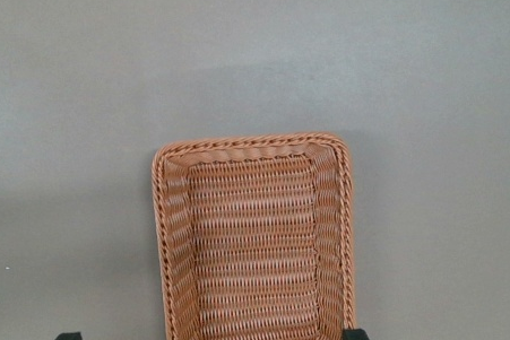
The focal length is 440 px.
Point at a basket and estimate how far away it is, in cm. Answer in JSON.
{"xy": [253, 210], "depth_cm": 59.8}
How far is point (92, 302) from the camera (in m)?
0.625
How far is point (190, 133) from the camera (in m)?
0.591
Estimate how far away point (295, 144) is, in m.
0.536
